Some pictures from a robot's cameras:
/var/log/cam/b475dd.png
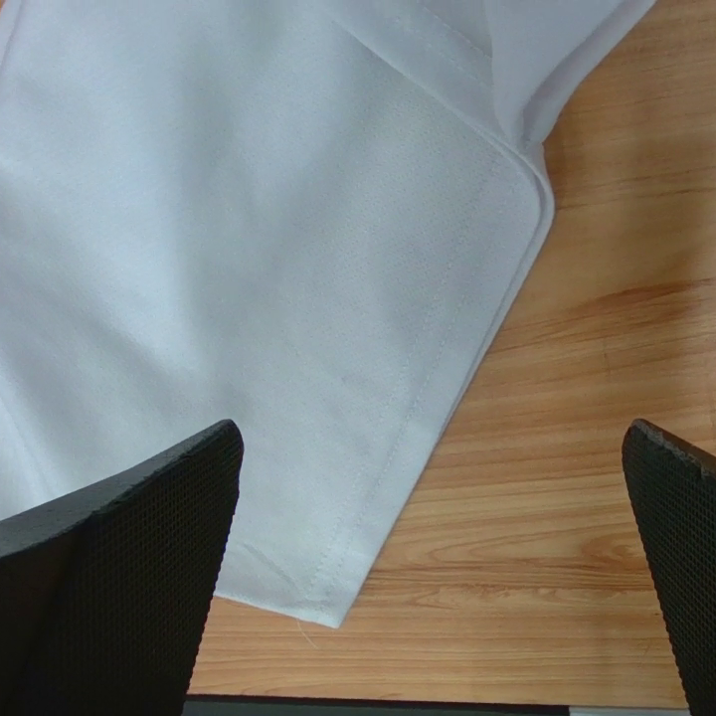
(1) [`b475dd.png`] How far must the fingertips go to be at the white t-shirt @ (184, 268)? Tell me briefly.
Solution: 111 millimeters, roughly.
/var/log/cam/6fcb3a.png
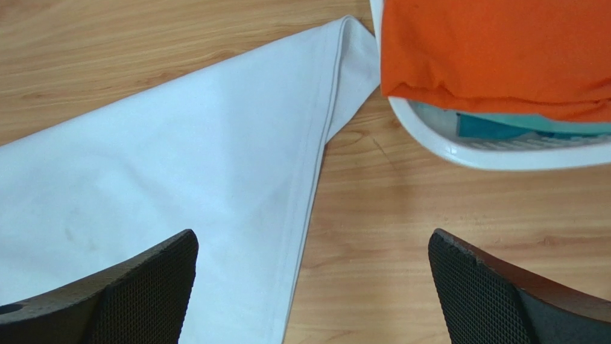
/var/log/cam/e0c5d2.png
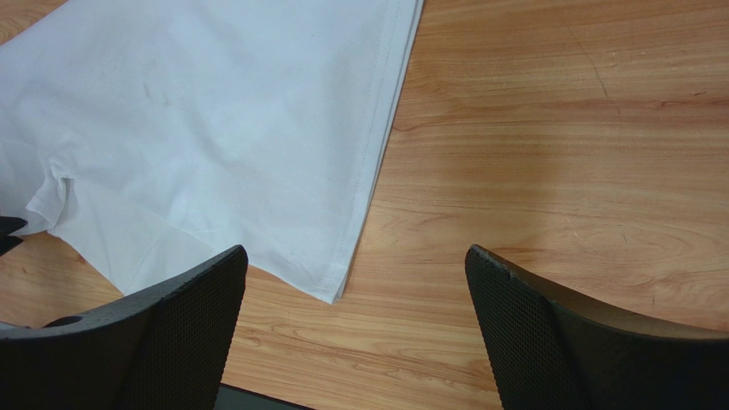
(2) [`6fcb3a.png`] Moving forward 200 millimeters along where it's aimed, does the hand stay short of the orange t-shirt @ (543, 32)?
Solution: No.
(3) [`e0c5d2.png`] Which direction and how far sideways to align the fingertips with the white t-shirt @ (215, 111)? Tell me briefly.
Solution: Approximately 126 millimeters to the left.
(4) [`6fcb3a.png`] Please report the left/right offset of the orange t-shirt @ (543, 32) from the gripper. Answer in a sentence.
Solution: That's 143 millimeters to the right.
